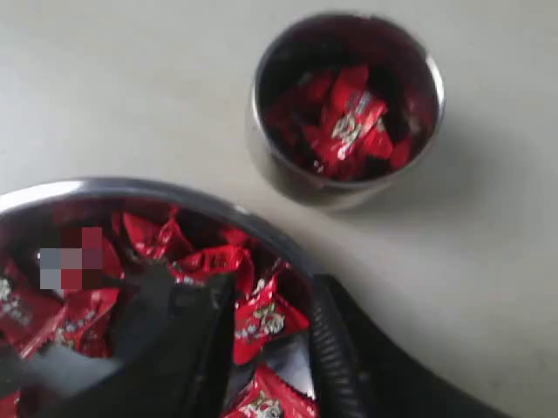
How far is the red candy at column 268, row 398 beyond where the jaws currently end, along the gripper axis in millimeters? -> Roughly 44 mm.
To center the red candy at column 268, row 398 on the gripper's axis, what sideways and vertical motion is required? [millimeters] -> 3 mm to the left, 79 mm down.
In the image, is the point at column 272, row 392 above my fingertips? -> No.
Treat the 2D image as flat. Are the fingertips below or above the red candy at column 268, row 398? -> Above.
